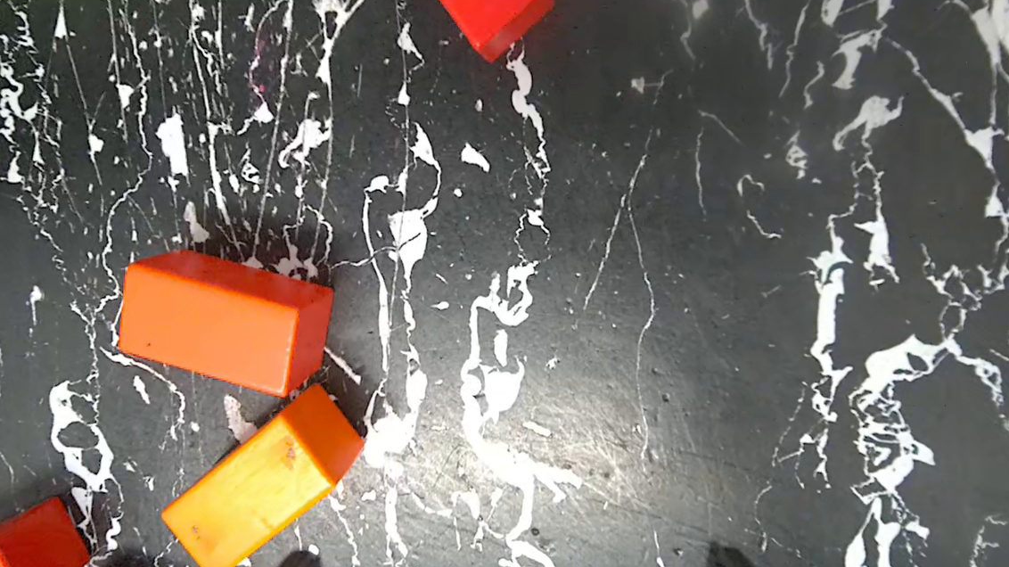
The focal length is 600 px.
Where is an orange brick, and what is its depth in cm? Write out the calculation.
Pixel: (295, 461)
Endpoints: (237, 448), (296, 519)
Span in the image = sqrt((296 - 237)**2 + (519 - 448)**2) = 92 px
True span ~ 3.0 cm
Distance = focal length * true span / span in the image = 600 * 3.0 / 92 = 19.6 cm
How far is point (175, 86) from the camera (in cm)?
21.8
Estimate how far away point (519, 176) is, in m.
0.209
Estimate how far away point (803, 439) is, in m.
0.211
